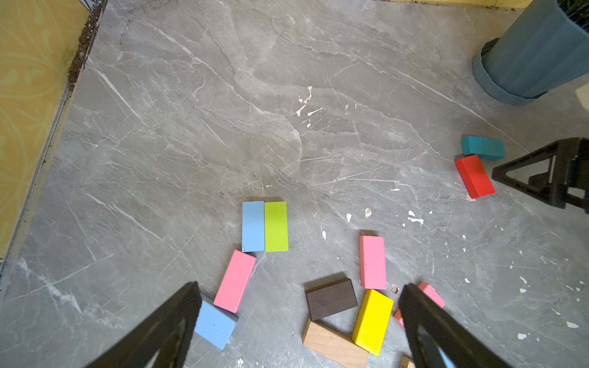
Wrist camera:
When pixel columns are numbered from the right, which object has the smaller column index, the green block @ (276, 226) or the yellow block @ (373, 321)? The yellow block
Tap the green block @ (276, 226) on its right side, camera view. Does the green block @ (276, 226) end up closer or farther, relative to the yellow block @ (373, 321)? Farther
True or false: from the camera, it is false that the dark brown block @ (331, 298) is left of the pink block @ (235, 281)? True
